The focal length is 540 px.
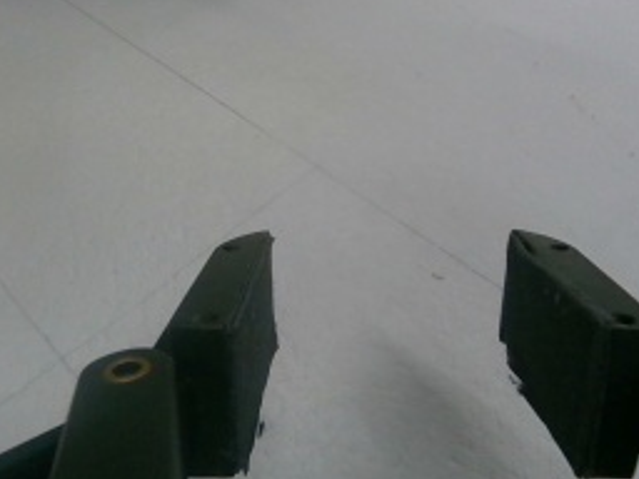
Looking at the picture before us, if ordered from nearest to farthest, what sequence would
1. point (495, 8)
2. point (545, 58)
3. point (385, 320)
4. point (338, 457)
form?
point (338, 457) < point (385, 320) < point (545, 58) < point (495, 8)

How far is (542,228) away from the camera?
15.9 centimetres

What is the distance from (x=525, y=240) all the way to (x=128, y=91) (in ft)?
0.545

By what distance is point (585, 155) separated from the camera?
0.580 ft

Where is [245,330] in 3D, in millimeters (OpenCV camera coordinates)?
(-11, 13, 79)

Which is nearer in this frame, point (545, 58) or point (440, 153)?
point (440, 153)

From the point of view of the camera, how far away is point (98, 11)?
0.242 m

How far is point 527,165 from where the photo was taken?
0.175 metres

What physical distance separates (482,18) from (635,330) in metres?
0.195

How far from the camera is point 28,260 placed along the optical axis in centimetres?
15.9

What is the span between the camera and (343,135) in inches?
7.33

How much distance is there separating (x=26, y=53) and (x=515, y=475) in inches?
9.13

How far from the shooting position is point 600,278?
0.078 m

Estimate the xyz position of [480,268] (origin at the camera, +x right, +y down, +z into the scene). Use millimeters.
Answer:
(45, 8, 151)

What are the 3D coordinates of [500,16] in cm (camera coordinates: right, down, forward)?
(7.8, -9.6, 22.9)

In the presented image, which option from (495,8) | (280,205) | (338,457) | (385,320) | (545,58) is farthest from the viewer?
(495,8)

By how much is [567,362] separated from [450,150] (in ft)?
0.377

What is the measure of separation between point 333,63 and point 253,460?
15.0cm

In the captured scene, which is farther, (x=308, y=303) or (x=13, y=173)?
(x=13, y=173)

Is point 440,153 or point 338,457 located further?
point 440,153

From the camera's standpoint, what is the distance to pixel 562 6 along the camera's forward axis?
0.232 metres

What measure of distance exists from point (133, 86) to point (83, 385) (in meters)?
0.167

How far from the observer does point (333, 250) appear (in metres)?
0.157
